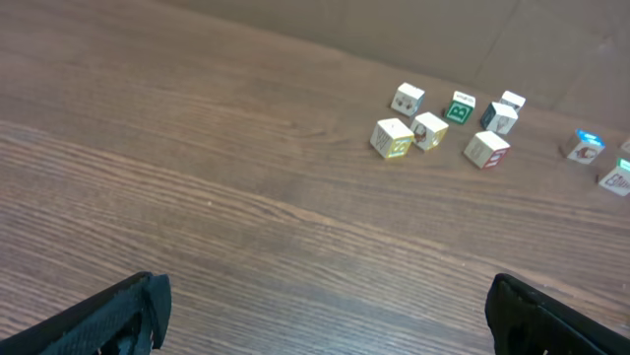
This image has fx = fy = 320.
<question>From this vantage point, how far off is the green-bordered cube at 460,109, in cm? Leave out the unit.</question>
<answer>43</answer>
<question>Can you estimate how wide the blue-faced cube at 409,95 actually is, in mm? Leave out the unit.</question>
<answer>33</answer>
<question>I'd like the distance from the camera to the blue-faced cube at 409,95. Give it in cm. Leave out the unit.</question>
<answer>41</answer>
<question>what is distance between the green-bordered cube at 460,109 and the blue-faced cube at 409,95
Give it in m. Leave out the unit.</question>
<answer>0.08</answer>
